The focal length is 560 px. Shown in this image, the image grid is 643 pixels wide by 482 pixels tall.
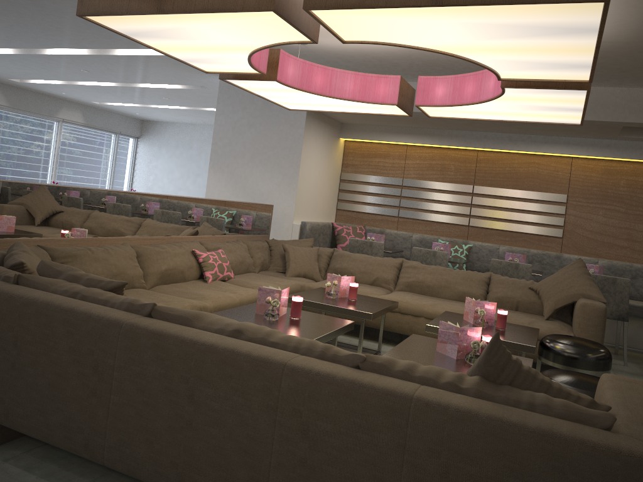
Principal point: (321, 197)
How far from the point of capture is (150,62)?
660 cm

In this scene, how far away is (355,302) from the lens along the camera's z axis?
13.1 ft

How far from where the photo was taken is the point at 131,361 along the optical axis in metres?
1.84

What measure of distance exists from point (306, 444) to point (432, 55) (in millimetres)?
3966

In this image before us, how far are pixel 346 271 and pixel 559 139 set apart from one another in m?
3.08

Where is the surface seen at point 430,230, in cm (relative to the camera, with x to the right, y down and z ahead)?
(139, 42, 707)

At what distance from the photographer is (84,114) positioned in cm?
1156

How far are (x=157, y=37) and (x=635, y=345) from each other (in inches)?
215

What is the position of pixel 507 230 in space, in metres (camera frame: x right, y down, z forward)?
(2.24, 0.39, 6.69)

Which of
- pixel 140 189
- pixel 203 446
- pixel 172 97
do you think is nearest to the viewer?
pixel 203 446

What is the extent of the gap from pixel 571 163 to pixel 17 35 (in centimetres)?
638

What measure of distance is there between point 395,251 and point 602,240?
7.78ft

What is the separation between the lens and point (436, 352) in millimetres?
2846

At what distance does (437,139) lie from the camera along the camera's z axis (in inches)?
272

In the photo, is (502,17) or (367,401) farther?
(502,17)

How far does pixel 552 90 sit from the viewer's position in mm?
3201

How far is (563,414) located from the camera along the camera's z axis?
1445 millimetres

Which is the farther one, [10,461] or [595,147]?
[595,147]

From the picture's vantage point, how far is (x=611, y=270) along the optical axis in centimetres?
609

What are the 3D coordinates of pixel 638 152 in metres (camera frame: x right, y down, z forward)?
(3.45, -0.49, 6.04)

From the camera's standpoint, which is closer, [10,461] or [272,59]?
[10,461]

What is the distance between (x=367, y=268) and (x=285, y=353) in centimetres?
343

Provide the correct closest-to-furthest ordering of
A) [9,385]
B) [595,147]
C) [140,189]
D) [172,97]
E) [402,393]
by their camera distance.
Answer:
[402,393] < [9,385] < [595,147] < [172,97] < [140,189]
